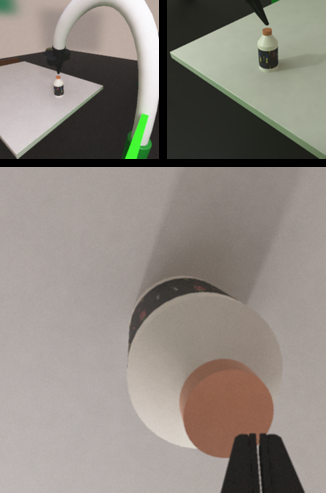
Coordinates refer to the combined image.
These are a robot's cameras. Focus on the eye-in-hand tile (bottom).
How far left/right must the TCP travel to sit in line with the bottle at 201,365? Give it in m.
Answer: left: 0.017 m
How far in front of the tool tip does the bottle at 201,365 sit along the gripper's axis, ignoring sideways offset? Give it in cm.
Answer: 3.1 cm
